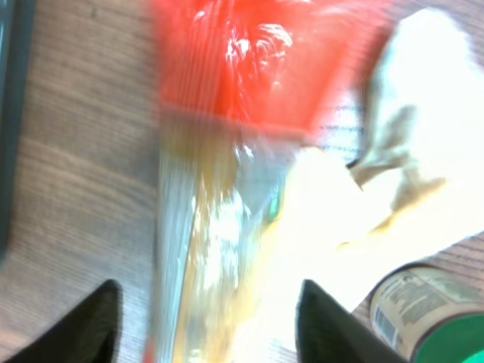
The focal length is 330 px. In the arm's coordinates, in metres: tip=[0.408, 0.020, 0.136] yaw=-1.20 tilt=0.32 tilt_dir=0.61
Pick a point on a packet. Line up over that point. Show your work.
Packet: pixel (224, 203)
Going straight down, the gripper lands at: (218, 205)
Gap right in the picture ≈ 0.004 m
Gap up in the picture ≈ 0.001 m
Picture right, in the arm's axes = (cos(yaw), sin(yaw)) = (cos(-1.20), sin(-1.20)) = (0.362, -0.932)
Picture up, in the arm's axes = (-sin(yaw), cos(yaw)) = (0.932, 0.362)
Move = gap right * picture right + gap up * picture up = 0.004 * (0.362, -0.932) + 0.001 * (0.932, 0.362) = (0.002, -0.003) m
Goal = tip + move = (0.408, 0.020) + (0.002, -0.003) = (0.410, 0.017) m
Length of the move = sqrt(0.002^2 + (-0.003)^2) = 0.004 m
Lined up to begin with (within 0.02 m)? 0.004 < 0.02, so yes
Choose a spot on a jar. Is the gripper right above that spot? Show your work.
Jar: pixel (436, 313)
Going straight down, the gripper lands at: (218, 205)
Gap right in the picture ≈ 0.123 m
Gap up in the picture ≈ -0.050 m
Picture right, in the arm's axes = (cos(yaw), sin(yaw)) = (cos(-1.20), sin(-1.20)) = (0.362, -0.932)
Picture up, in the arm's axes = (-sin(yaw), cos(yaw)) = (0.932, 0.362)
Move = gap right * picture right + gap up * picture up = 0.123 * (0.362, -0.932) + (-0.050) * (0.932, 0.362) = (-0.002, -0.133) m
Goal = tip + move = (0.408, 0.020) + (-0.002, -0.133) = (0.406, -0.113) m
Length of the move = sqrt((-0.002)^2 + (-0.133)^2) = 0.133 m
Lined up (within 0.02 m)? 0.133 >= 0.02, so no
